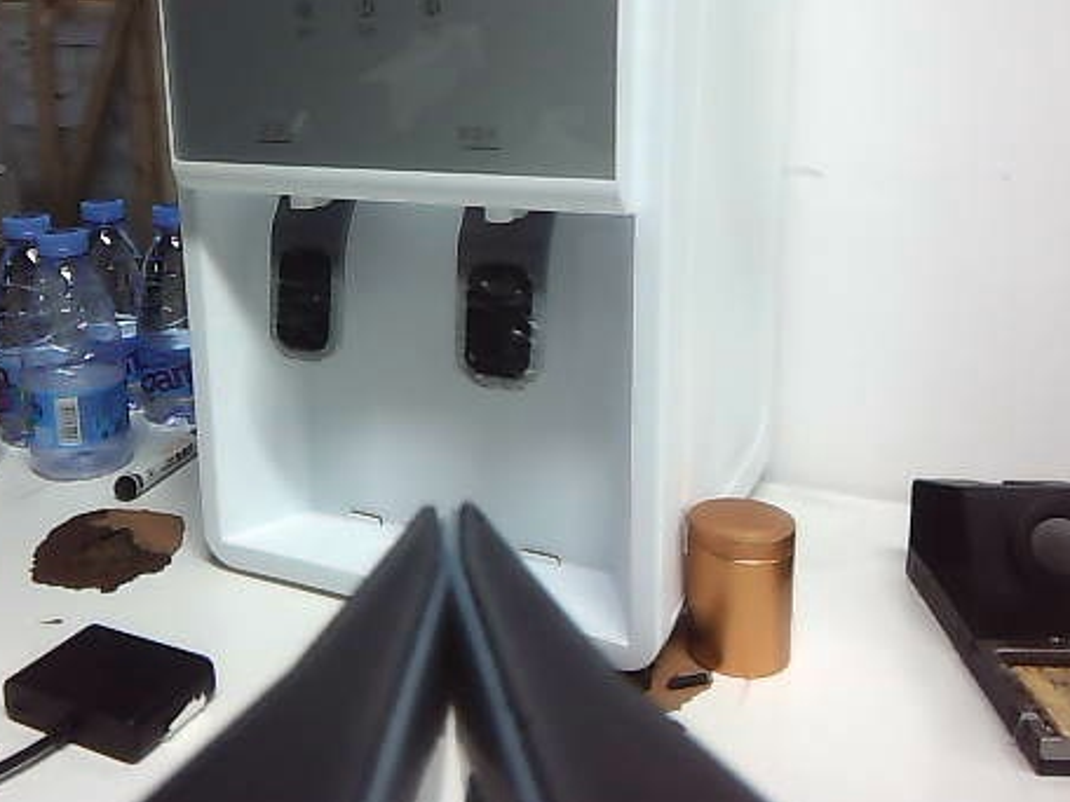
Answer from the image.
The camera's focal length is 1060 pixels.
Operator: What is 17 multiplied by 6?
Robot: 17 multiplied by 6 is 102.
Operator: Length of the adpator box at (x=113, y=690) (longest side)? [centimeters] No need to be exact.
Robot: I make the adpator box at (x=113, y=690) about 7 centimetres.
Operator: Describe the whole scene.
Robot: A white water dispenser with two dark levers stands on a white surface, with a copper-coloured canister beside it and a black case-like object on the right. On the left are plastic bottles with blue caps, a marker, a brown patch and a black box with a cable. The dark gripper fingers reach in from the bottom of the view.
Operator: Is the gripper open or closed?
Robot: Closed, or very nearly so.
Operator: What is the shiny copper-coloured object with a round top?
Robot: It is a small cylindrical canister with a lid.
